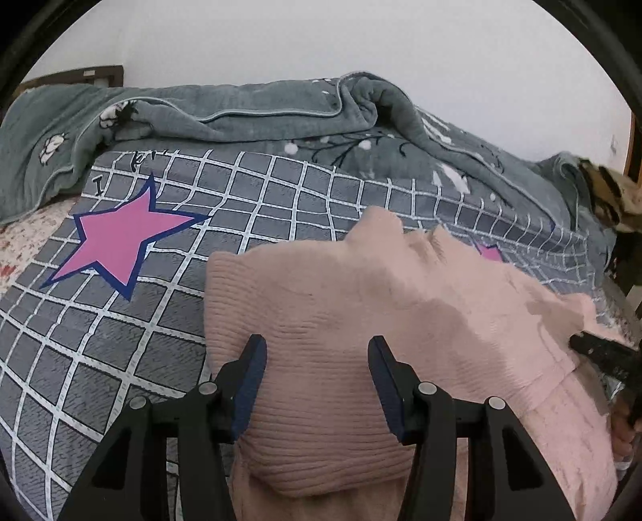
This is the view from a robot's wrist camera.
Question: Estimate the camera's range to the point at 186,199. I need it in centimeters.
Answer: 24.6 centimeters

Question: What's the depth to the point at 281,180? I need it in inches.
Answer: 11.5 inches

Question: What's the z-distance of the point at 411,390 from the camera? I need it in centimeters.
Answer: 7.4 centimeters

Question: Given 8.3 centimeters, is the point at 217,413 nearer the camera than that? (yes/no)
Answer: yes

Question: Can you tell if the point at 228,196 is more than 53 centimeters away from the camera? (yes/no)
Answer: no

